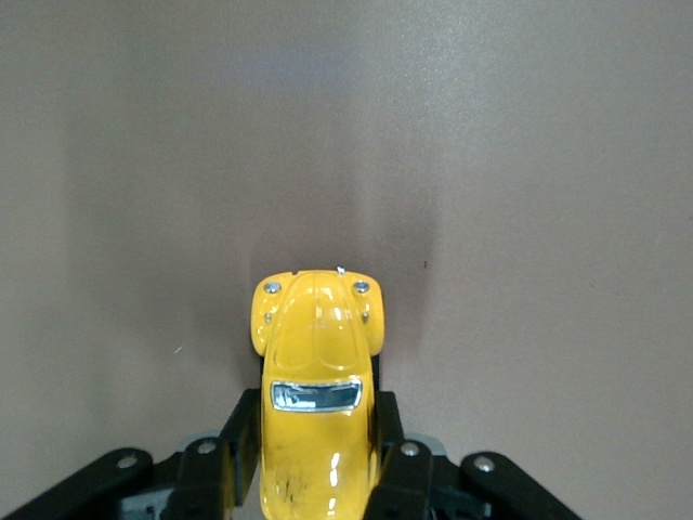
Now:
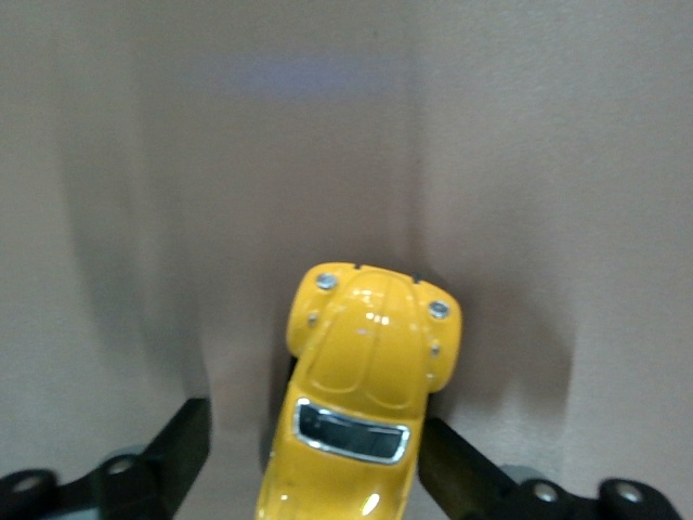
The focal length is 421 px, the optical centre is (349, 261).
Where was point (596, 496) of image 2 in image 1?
on the gripper
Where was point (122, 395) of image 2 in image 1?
out of view
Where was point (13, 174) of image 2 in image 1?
out of view
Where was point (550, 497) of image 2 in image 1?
on the gripper
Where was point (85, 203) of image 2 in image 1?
out of view
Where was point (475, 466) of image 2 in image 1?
on the gripper
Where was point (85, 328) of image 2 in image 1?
out of view
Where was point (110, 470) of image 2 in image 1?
on the gripper
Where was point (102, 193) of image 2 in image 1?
out of view
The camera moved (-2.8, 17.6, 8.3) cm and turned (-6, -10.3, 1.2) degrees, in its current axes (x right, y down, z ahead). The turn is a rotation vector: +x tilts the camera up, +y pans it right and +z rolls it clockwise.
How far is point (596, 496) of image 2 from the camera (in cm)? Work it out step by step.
Match in image 1: it moves with the camera, so can't triangulate
Depth ≈ 9.6 cm
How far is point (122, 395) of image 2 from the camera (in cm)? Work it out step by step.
Match in image 1: out of view, so can't triangulate
Depth ≈ 14.8 cm
